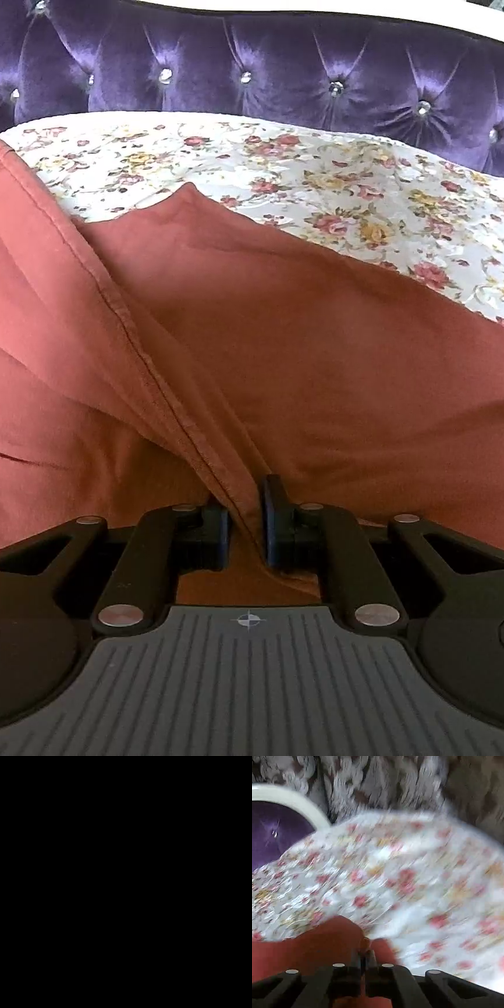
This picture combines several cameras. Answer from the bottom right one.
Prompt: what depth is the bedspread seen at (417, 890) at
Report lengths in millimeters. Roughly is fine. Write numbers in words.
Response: three hundred nine millimetres

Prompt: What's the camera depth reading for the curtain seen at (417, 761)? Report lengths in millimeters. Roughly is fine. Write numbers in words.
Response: four hundred seventy-nine millimetres

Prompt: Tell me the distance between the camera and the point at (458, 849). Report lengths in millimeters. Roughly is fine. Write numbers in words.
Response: three hundred eighty-six millimetres

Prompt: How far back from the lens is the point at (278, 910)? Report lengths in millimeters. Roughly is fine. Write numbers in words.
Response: three hundred eighteen millimetres

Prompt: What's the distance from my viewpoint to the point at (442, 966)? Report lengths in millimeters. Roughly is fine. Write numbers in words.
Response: two hundred eight millimetres

